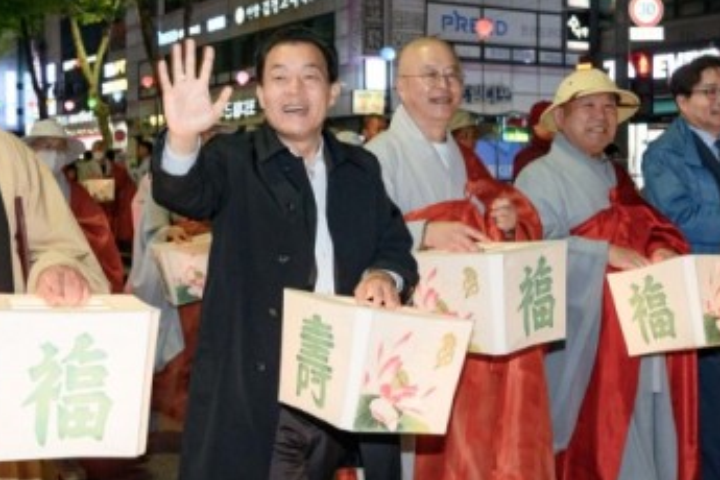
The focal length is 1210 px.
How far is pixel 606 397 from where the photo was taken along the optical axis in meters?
4.48

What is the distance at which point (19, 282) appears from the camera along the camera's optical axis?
2976 millimetres

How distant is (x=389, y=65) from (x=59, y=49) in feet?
127

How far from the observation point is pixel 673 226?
4.71 metres

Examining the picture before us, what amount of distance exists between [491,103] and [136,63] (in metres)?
20.7

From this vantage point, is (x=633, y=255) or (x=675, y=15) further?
(x=675, y=15)

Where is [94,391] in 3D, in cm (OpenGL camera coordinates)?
(-57, -32, -256)

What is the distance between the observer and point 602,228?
4.58 meters

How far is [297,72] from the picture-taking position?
341 cm

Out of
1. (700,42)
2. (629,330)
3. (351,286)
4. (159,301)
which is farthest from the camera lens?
(700,42)

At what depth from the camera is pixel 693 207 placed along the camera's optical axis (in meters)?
5.11

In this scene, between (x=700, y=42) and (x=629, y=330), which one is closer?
(x=629, y=330)

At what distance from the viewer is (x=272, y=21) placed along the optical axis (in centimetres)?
3936

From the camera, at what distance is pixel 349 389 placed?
112 inches

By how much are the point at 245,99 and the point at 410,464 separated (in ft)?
127

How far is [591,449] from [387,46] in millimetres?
31067

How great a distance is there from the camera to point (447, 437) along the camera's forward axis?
4.04 meters

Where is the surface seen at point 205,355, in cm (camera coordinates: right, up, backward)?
(-44, -33, -342)

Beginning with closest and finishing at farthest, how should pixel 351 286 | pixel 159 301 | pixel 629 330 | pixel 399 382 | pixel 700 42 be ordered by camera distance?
pixel 399 382 < pixel 351 286 < pixel 629 330 < pixel 159 301 < pixel 700 42

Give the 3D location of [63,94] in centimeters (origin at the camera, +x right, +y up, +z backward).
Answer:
(-1652, 808, -6709)

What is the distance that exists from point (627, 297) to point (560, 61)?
117 ft

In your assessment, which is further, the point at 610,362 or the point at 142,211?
the point at 142,211

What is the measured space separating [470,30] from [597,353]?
1306 inches
